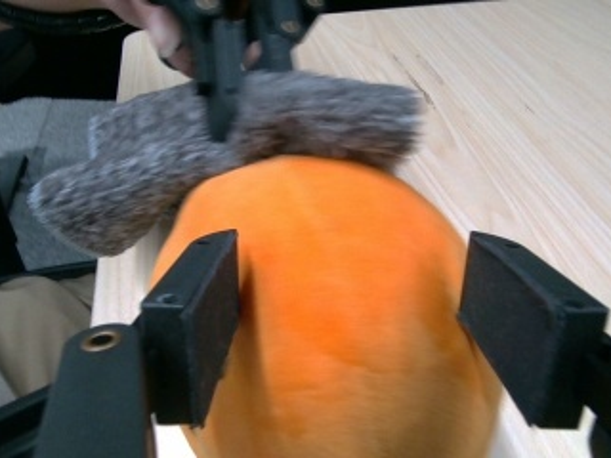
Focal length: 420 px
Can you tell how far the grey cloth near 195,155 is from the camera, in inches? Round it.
Approximately 6 inches.

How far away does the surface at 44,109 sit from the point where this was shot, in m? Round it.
Approximately 1.49 meters.

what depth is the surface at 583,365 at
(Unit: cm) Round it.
Approximately 7 centimeters.

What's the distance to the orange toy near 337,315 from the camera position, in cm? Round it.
Approximately 11 centimeters.

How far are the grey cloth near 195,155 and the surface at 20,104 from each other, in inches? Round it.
Approximately 69 inches.

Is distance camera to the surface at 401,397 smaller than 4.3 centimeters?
No.

